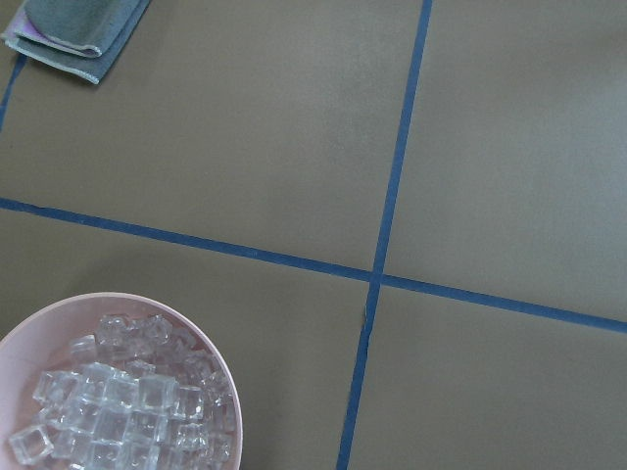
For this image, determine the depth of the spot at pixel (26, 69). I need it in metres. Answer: 0.471 metres.
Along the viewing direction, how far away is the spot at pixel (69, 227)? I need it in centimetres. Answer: 44.1 centimetres.
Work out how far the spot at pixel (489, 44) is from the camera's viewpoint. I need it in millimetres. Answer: 474 millimetres.
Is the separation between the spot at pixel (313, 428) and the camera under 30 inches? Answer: Yes.
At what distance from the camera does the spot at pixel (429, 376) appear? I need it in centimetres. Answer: 41.5 centimetres.
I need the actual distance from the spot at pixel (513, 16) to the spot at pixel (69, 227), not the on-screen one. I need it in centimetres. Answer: 50.5 centimetres.
